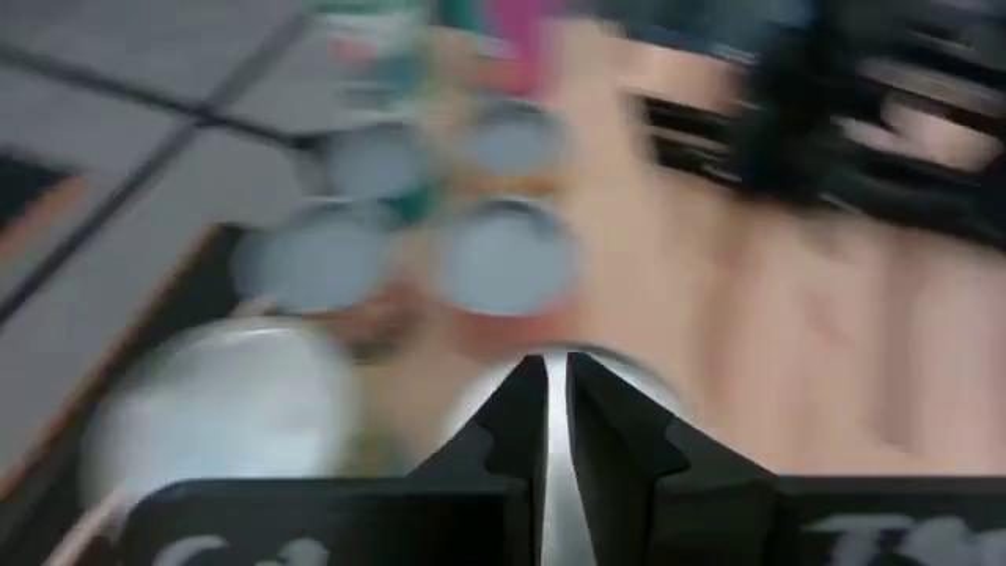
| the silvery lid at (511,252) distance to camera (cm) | 23 |
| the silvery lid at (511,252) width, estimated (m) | 0.06 |
